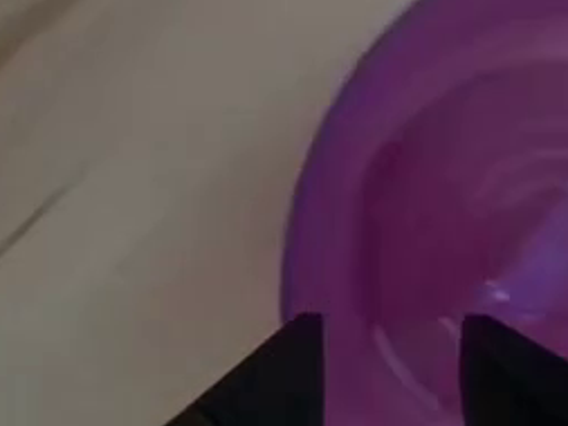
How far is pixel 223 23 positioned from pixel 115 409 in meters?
0.08

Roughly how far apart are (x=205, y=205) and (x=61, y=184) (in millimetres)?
28

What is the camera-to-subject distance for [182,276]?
0.485 feet

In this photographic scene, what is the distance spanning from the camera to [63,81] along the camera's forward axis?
142 mm

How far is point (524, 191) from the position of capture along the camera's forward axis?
148 mm

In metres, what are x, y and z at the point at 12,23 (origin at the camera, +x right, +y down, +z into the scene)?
(-0.051, -0.035, 0.140)

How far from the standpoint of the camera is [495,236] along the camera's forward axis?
0.15m

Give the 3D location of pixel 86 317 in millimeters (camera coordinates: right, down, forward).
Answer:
(-39, 21, 146)

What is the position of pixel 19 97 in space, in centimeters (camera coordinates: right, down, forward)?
(-5.0, -2.2, 14.2)

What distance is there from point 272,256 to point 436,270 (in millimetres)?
34

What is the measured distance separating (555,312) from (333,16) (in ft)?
0.25

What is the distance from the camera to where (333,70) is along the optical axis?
0.484 feet

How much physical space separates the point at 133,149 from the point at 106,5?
28 mm

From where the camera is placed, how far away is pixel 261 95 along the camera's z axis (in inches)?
5.76

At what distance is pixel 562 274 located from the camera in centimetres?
15.0

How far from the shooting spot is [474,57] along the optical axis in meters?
0.14

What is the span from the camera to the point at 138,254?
14.6cm

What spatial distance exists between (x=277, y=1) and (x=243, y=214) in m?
0.04
